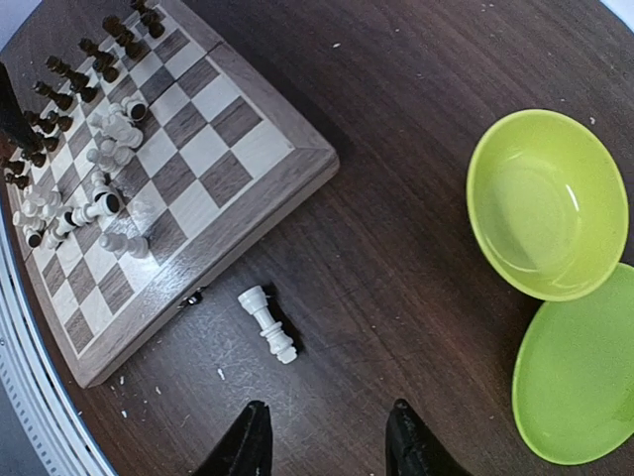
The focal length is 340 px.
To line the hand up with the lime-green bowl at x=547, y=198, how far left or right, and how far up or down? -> 152 millimetres right, then 32 millimetres up
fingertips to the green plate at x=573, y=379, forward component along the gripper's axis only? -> 63 millimetres
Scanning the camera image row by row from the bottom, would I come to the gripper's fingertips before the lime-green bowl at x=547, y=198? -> yes
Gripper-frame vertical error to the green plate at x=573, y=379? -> 82 millimetres down
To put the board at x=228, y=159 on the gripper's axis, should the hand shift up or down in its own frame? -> up
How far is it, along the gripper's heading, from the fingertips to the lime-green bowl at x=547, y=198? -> 127 millimetres
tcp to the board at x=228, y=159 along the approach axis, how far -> 160 millimetres
